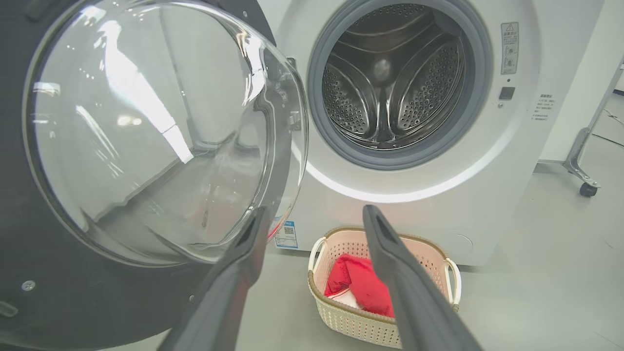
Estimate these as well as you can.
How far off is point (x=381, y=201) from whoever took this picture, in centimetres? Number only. 55.6
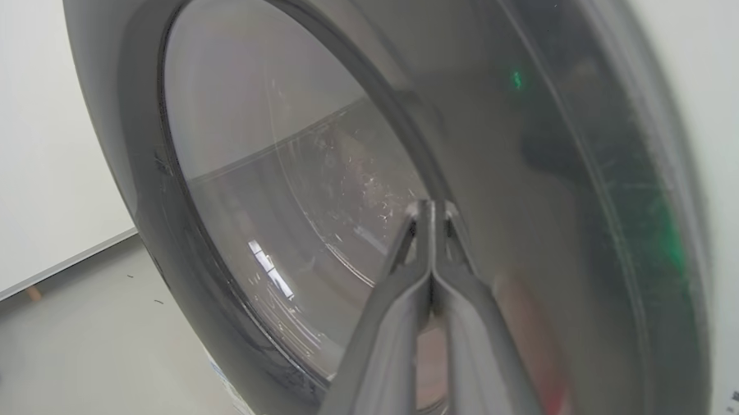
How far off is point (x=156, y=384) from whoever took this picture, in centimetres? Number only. 76.1
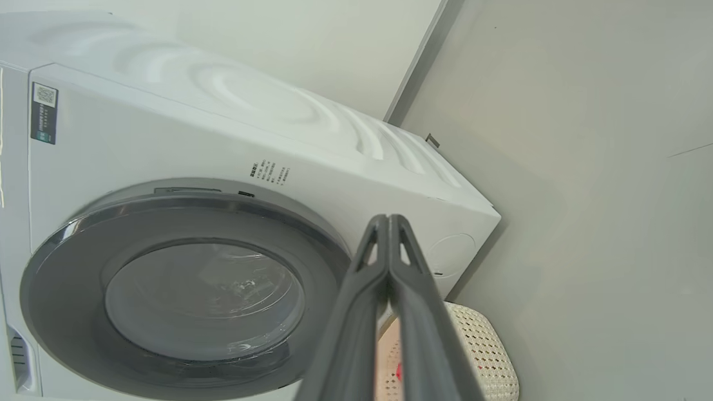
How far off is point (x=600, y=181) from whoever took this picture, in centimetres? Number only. 46.4
